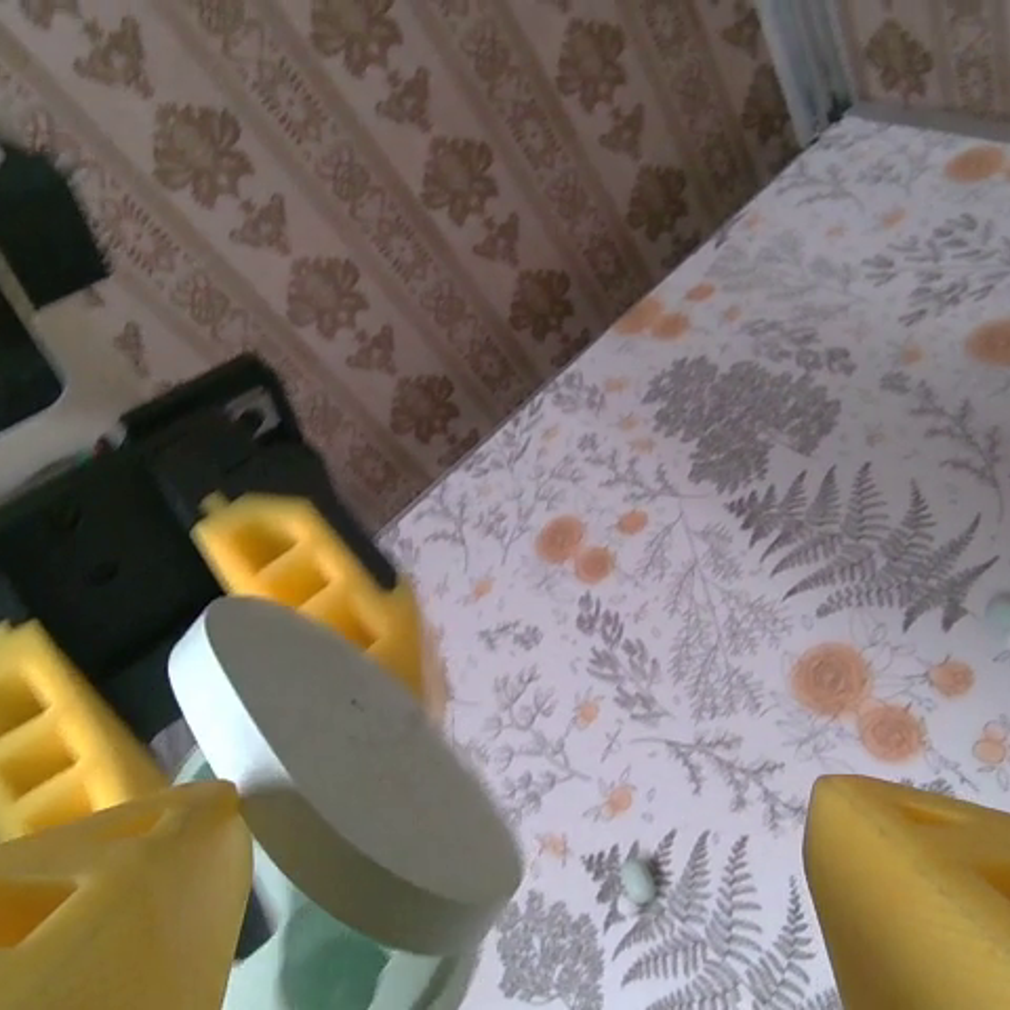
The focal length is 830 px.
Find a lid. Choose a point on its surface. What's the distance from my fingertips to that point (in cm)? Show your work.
Where the fingertips would meet: at (529, 817), depth ≈ 9.3 cm
Lid: at (360, 804), depth ≈ 10.5 cm
Forward = object depth - fingertip depth = 10.5 - 9.3 = 1.2 cm
Right of the fingertips ≈ -2.1 cm
Down from the fingertips ≈ 0.3 cm
Total distance = sqrt(forward^2 + right^2 + down^2) = sqrt(1.2^2 + (-2.1)^2 + 0.3^2) = 2.4 cm
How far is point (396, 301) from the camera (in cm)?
68.1
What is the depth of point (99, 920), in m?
0.063
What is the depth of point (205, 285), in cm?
60.7
